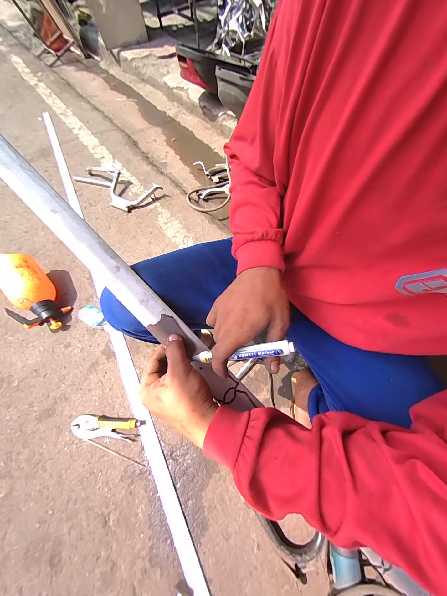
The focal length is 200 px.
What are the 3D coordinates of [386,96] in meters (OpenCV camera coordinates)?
(0.109, -0.134, 0.132)

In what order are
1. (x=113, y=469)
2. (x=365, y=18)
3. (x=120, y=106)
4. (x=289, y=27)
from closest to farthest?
1. (x=365, y=18)
2. (x=289, y=27)
3. (x=113, y=469)
4. (x=120, y=106)

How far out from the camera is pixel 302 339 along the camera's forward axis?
1.142 ft

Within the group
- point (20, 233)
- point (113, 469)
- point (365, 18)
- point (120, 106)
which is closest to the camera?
point (365, 18)

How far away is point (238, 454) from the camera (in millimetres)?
181

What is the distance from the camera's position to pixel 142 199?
100.8 cm

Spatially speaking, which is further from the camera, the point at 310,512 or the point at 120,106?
the point at 120,106

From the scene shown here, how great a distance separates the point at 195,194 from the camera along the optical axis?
113.7 centimetres

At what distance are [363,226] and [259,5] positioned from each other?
7.052ft

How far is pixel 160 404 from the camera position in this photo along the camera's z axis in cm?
21.1

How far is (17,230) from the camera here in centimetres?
94.0

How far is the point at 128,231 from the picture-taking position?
0.956m

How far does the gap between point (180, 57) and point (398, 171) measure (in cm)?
153.2

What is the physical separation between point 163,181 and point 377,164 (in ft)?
3.964

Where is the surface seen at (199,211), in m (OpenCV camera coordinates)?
(-0.121, -0.439, 1.002)

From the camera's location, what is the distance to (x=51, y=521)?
50.8 cm

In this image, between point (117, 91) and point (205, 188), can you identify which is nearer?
point (205, 188)

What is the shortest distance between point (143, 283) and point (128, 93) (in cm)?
223.3

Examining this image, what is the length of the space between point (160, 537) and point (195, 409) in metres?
0.581

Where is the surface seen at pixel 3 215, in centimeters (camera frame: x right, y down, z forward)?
(-109.7, -41.0, 99.1)

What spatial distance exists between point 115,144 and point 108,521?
5.824 ft

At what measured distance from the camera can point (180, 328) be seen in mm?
271
